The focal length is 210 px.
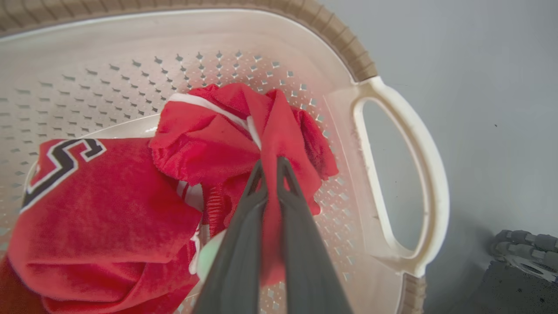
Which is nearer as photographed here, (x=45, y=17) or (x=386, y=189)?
(x=45, y=17)

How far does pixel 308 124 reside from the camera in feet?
0.56

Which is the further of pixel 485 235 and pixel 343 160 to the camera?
pixel 485 235

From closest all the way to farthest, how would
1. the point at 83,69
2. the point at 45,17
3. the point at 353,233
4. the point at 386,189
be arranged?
the point at 45,17 → the point at 83,69 → the point at 353,233 → the point at 386,189

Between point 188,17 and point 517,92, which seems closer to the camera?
point 188,17

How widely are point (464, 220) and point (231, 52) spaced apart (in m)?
0.44

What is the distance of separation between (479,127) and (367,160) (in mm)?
353

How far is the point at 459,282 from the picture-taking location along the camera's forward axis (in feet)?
1.16

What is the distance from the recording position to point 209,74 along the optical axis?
0.16 meters

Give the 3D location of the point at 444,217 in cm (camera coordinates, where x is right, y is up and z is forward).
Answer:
(8.4, -3.3, 10.6)

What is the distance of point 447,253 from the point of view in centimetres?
34.6

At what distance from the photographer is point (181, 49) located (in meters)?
0.13

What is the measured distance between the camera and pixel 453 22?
335 millimetres

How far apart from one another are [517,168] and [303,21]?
51.3 centimetres

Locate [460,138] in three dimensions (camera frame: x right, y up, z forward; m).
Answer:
(0.300, 0.022, 0.344)

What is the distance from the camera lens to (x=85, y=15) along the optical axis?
0.10 m

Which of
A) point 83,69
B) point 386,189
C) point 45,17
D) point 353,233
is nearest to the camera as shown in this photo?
point 45,17

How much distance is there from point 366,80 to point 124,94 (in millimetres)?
171

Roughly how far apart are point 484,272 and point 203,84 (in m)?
0.54

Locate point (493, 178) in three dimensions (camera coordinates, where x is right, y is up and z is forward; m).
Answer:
(0.381, -0.048, 0.364)

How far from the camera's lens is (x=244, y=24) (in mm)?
120

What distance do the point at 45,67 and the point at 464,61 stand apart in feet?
1.65

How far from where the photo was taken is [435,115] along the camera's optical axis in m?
0.33
